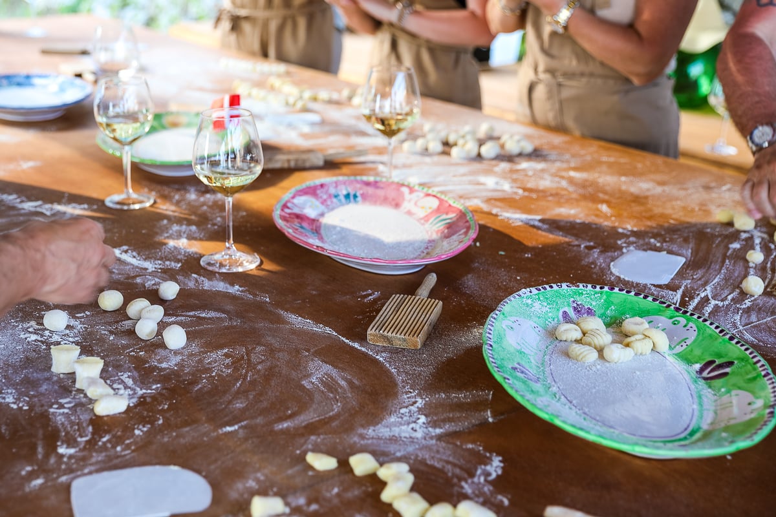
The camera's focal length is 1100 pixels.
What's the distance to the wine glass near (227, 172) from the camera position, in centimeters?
It's roughly 134 centimeters from the lens.
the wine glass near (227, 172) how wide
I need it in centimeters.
Approximately 8 centimeters.
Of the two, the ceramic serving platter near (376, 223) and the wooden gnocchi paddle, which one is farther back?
The ceramic serving platter, by depth.
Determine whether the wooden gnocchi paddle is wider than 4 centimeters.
yes
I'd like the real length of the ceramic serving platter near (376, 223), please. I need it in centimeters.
It measures roughly 28 centimeters.
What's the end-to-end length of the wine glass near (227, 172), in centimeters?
It measures roughly 20 centimeters.
